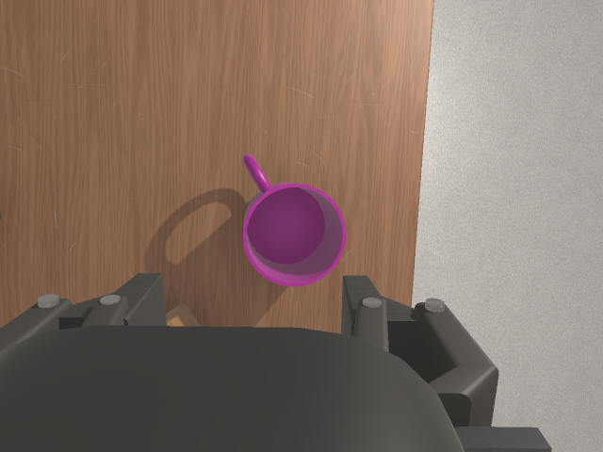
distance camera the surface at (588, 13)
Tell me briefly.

Close to 1.316 m.

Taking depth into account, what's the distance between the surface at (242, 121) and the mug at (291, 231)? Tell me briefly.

0.121 m or so.

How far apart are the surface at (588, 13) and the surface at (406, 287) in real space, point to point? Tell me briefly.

Approximately 1.272 m.

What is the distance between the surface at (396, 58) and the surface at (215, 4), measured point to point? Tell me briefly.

About 0.188 m apart.

